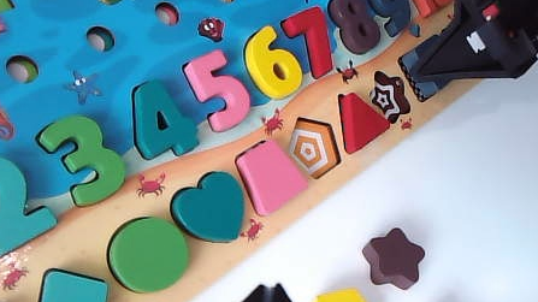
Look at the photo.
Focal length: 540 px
How far is the brown star @ (394, 258) from where the picture was taken? I need it in cm. Roughly is fine.
Approx. 30cm.

Does the brown star @ (394, 258) measure less than 5cm from side to side?
Yes.

